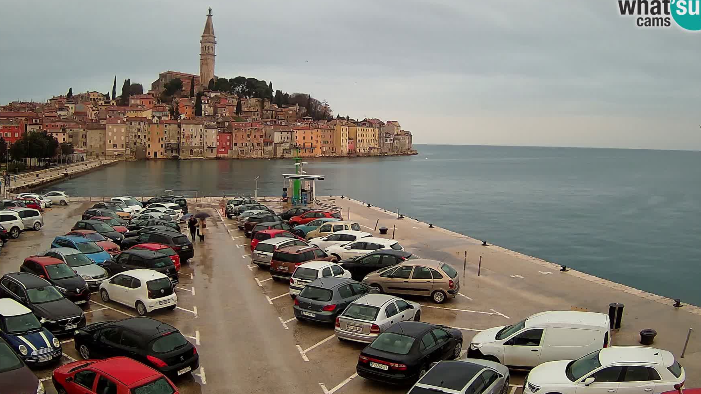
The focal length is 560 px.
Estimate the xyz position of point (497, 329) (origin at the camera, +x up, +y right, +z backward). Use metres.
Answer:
(-2.53, 2.81, -10.85)

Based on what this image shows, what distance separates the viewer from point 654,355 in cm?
826

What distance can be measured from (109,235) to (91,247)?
12.5 ft

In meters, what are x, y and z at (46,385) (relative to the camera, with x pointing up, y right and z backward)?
(-3.08, -4.97, -9.14)

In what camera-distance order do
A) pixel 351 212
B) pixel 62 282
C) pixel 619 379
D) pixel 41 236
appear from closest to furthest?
pixel 619 379 → pixel 62 282 → pixel 41 236 → pixel 351 212

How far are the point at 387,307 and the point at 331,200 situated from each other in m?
30.4

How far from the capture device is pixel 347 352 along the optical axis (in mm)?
10994

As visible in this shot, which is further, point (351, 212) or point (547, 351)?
point (351, 212)

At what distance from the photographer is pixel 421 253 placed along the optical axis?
2215cm

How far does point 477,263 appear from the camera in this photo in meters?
20.5

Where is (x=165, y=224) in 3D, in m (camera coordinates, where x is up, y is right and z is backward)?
(-1.15, -7.80, -23.53)

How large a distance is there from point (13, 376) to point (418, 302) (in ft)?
31.0

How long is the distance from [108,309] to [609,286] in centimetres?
1422

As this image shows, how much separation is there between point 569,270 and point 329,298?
1105 cm

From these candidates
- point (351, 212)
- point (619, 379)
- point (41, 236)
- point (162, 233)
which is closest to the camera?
point (619, 379)

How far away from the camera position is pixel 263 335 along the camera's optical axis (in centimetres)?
1195

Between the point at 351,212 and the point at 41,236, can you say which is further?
the point at 351,212

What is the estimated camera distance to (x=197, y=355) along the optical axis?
9.50 m

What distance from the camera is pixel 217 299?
14.7 metres

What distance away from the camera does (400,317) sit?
11.6 metres

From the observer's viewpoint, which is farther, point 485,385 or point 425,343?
point 425,343

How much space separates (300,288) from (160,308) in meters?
3.45

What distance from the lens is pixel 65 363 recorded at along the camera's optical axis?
1007cm
